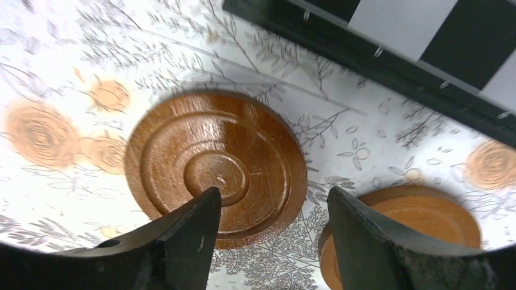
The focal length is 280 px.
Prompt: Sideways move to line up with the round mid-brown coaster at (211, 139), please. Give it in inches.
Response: left 1.4 in

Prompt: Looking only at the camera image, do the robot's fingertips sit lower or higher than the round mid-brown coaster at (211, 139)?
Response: lower

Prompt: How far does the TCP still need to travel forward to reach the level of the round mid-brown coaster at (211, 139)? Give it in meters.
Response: around 0.028 m

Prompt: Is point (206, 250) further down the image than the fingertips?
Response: yes

